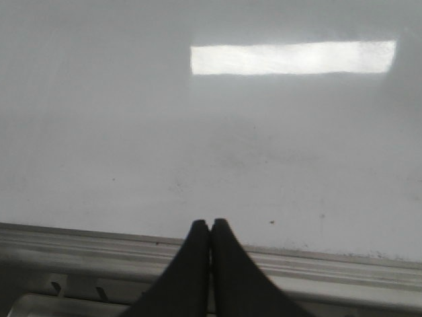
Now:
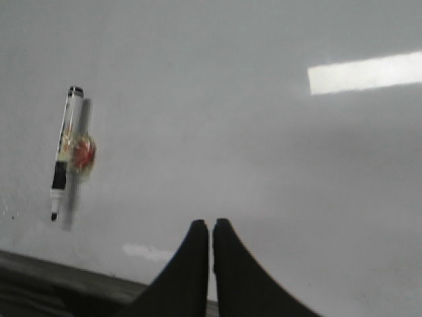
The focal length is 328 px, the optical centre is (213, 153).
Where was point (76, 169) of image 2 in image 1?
out of view
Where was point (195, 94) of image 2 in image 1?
out of view
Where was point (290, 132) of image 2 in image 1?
out of view
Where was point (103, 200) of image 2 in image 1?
out of view
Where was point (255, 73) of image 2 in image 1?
out of view
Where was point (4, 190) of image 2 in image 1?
out of view
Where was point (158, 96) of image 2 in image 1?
out of view
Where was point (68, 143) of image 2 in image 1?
out of view
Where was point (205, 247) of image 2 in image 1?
on the gripper
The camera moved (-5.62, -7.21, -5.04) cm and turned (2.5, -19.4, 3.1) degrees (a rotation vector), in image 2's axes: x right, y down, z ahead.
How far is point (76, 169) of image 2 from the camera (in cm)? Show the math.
Match in image 1: out of view, so can't triangulate
Depth by eye ≈ 33.8 cm
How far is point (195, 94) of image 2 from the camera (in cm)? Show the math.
Match in image 1: out of view, so can't triangulate
Depth by eye ≈ 30.1 cm
